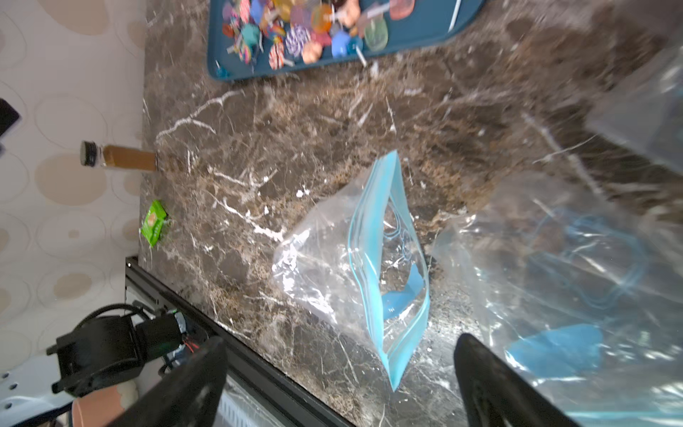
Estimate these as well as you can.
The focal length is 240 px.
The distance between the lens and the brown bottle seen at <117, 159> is 44.7 cm.
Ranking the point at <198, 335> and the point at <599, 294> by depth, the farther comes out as the point at <198, 335>.
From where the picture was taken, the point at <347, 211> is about 25.3 cm away.
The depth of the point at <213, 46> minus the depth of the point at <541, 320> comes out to 20.1 cm.
